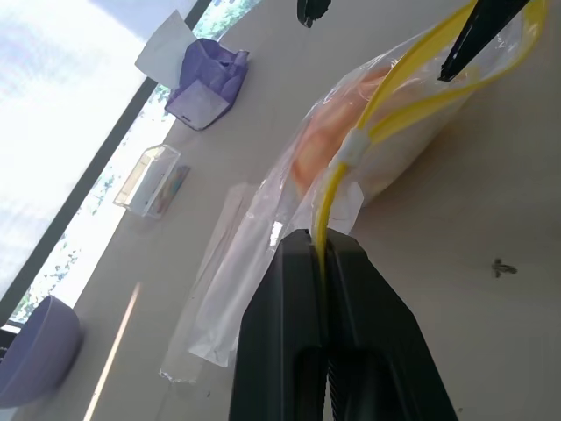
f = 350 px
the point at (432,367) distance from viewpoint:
2.3 inches
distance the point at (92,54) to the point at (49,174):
11.4 inches
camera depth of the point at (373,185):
6.7 inches
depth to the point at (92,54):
30.8 inches
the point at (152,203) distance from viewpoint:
18.2 inches
